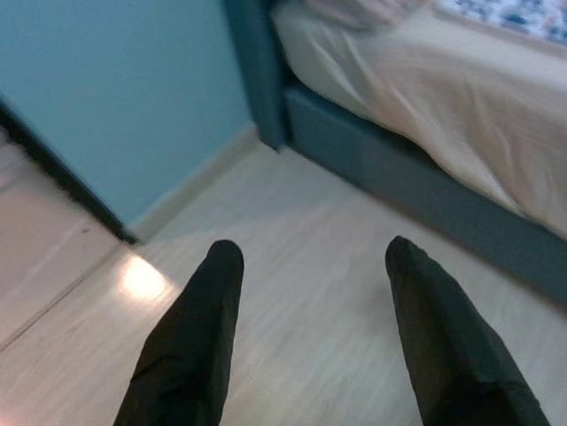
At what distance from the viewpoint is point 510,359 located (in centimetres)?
6.8

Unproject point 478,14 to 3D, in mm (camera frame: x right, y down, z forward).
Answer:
(271, -279, 505)

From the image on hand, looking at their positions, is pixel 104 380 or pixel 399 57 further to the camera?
pixel 104 380

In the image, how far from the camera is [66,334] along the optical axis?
803 millimetres

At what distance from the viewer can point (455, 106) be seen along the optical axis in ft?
1.70

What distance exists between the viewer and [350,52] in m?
0.60

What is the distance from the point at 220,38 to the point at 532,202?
663mm

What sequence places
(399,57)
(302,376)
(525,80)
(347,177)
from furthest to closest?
(347,177) > (302,376) > (399,57) > (525,80)

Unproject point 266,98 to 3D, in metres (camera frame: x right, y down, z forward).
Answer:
(-0.047, -0.268, 0.845)

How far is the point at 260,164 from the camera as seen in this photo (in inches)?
39.66

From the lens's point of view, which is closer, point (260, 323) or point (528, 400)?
point (528, 400)

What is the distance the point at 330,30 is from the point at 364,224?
0.44m

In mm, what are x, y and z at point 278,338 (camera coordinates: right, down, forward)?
(-16, 260, 747)

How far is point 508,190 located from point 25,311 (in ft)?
3.38

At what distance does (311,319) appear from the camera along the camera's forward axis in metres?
0.76

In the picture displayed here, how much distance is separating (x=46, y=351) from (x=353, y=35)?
2.918ft

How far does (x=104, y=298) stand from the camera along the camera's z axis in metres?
0.84

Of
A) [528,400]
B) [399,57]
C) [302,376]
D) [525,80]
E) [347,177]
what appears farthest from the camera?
[347,177]

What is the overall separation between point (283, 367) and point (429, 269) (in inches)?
27.36

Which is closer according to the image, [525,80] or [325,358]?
[525,80]

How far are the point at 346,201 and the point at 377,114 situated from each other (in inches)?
12.30

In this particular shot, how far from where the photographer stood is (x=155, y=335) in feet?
0.23

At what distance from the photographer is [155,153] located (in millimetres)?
792
